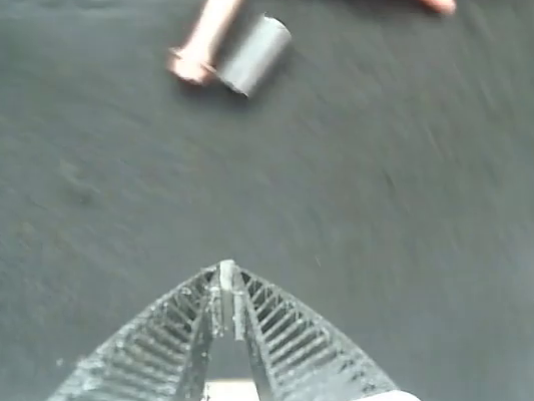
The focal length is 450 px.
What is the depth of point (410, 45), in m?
0.22
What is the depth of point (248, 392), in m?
0.25
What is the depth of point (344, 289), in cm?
24.2
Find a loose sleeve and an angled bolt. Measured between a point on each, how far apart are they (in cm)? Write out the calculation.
Loose sleeve: pixel (256, 55), depth ~ 20.7 cm
Angled bolt: pixel (206, 36), depth ~ 19.9 cm
Gap in the image plane ~ 2.2 cm
Depth gap = 20.7 - 19.9 = 0.8 cm
Distance = sqrt(gap in the image plane**2 + depth gap**2) = sqrt(2.2**2 + 0.8**2) = 2.3 cm
